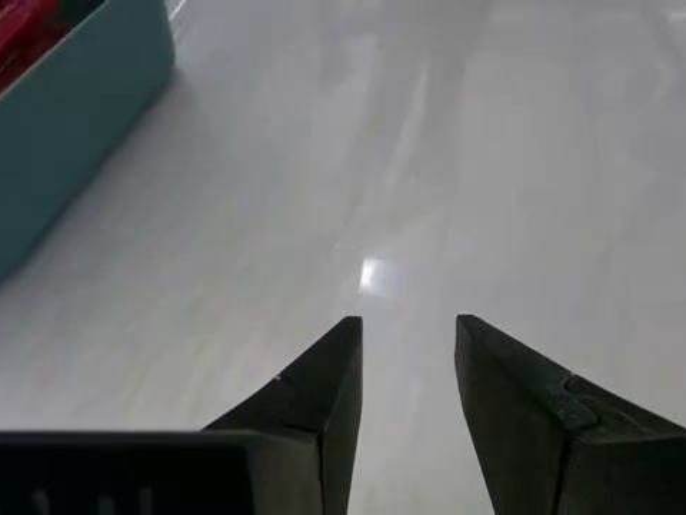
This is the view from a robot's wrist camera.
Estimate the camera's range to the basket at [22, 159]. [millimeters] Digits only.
225

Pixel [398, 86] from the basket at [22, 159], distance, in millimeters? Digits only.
228

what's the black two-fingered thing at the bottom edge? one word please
gripper

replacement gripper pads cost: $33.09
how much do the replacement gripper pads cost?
$33.09

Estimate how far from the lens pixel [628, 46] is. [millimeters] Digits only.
339

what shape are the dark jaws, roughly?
angular and wedge-like

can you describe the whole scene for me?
a black two-jawed gripper reaches in from the bottom over a shiny, pale surface. in the top left corner there's part of a teal container with something red inside. the rest of the surface looks empty, apart from some glare and reflections.

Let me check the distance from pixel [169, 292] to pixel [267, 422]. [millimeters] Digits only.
195

